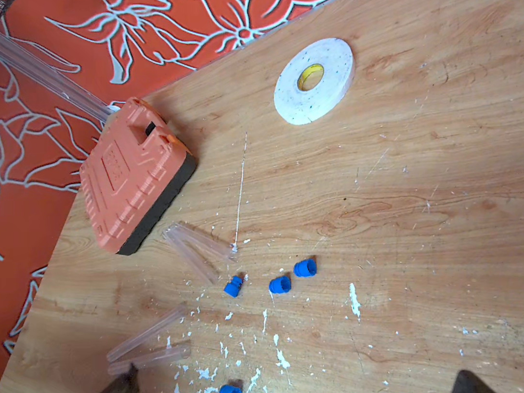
For someone facing the lens head-on, which arm, right or left, would have to reach across their body to touch the test tube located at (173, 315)? -> left
After turning the image a quarter turn clockwise, would the test tube sit below or above the blue stopper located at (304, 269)? -> above
